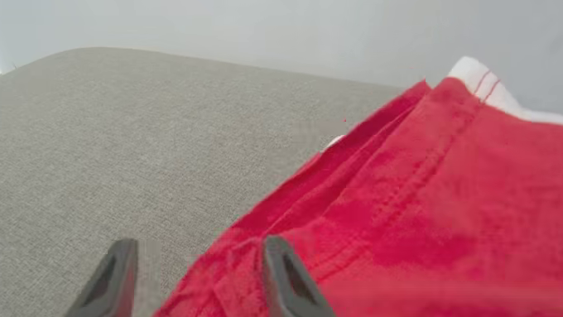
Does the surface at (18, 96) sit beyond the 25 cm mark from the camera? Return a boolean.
true
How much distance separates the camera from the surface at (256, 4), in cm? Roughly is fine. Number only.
58
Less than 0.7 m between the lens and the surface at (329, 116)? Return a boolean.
true
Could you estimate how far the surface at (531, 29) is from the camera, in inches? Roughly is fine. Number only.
18
